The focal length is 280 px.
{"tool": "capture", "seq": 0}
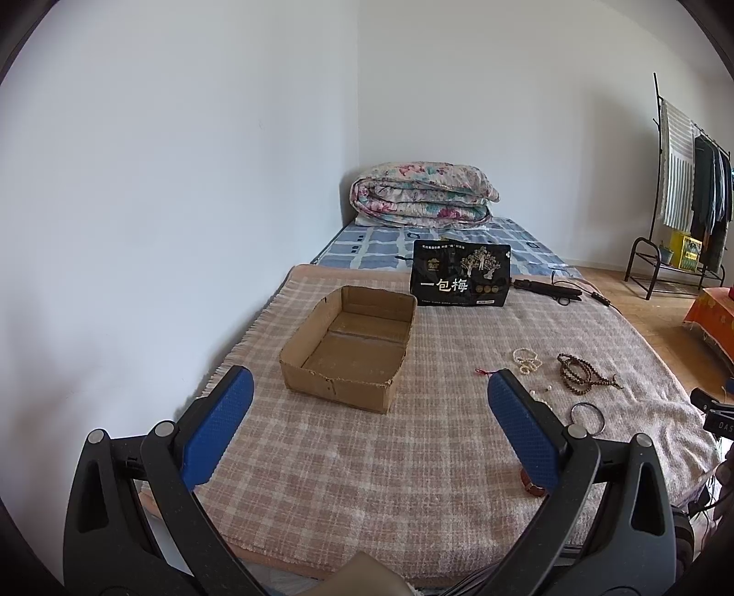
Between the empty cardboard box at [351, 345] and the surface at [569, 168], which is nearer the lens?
empty cardboard box at [351, 345]
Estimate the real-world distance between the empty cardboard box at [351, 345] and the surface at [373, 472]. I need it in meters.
0.254
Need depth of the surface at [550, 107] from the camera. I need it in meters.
1.330
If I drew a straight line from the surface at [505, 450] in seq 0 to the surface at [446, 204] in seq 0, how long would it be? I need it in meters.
1.239
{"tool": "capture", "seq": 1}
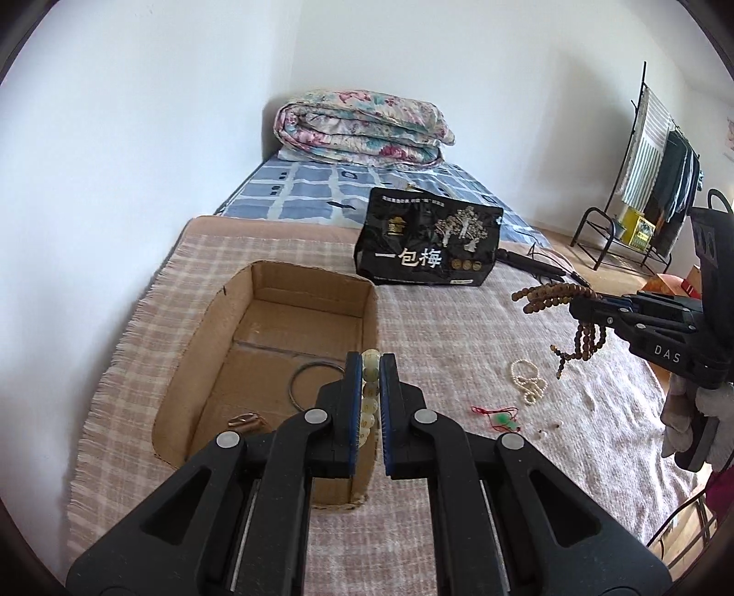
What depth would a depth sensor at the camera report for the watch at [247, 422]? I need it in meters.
0.212
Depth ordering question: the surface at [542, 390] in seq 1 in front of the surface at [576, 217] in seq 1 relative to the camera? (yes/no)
Yes
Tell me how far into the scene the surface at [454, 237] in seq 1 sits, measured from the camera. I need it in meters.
0.437
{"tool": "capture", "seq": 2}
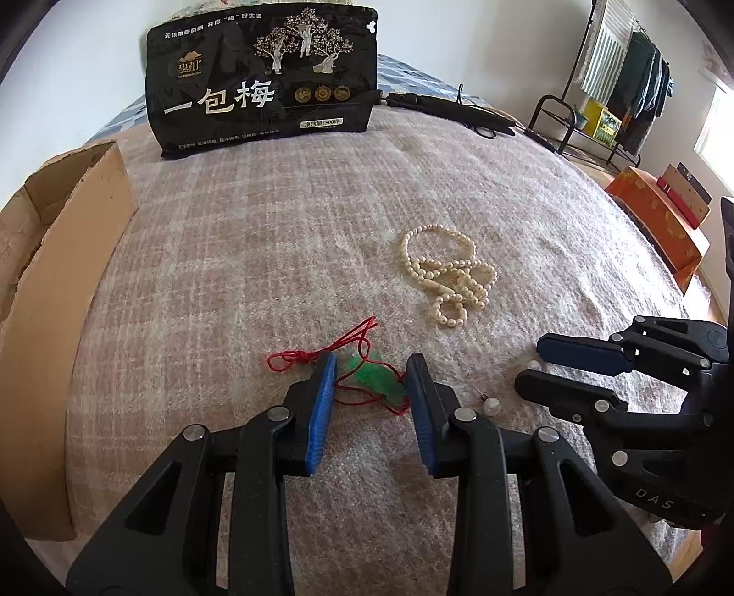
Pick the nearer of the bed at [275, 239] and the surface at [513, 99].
bed at [275, 239]
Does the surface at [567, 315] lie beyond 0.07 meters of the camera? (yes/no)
Yes
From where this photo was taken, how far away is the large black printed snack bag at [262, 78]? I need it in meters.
0.203
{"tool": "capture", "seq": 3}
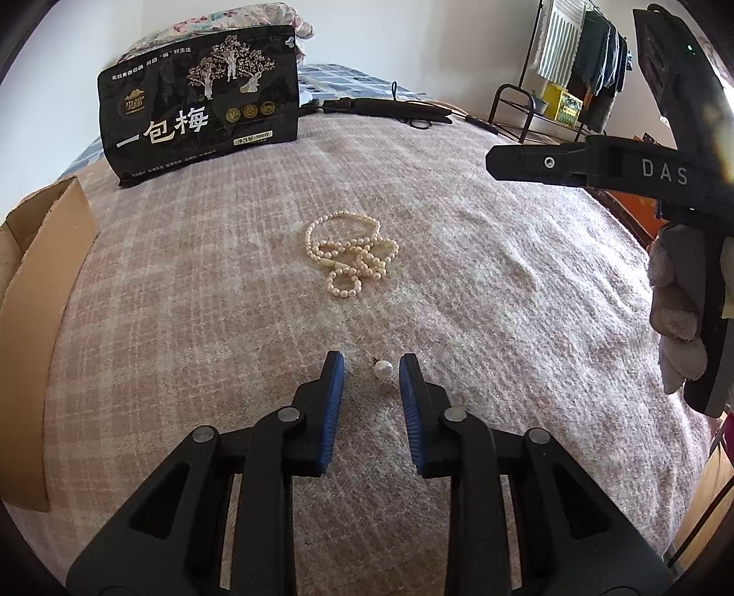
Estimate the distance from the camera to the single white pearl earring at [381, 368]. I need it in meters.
0.129
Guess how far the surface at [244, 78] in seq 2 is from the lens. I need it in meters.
0.194
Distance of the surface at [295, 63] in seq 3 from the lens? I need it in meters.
0.237
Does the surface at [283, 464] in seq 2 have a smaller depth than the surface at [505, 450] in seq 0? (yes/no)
Yes
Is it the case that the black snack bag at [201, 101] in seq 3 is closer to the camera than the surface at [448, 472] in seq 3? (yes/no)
No
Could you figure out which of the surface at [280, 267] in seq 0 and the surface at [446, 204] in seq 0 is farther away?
surface at [446, 204] in seq 0
